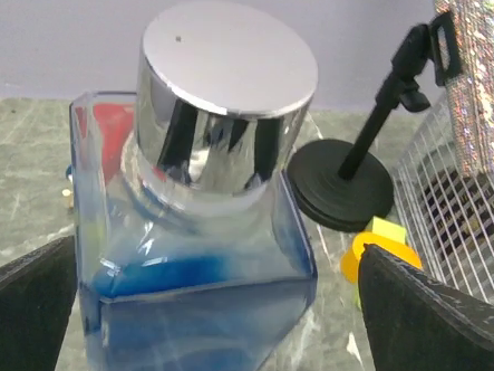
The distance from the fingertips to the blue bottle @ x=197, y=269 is 0.039 m.
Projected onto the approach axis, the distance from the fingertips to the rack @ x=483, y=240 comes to 0.127 m.
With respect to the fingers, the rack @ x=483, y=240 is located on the right.
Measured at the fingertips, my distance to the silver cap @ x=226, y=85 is 0.073 m.
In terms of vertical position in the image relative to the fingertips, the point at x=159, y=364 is further down.
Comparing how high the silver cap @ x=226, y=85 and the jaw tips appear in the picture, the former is higher.
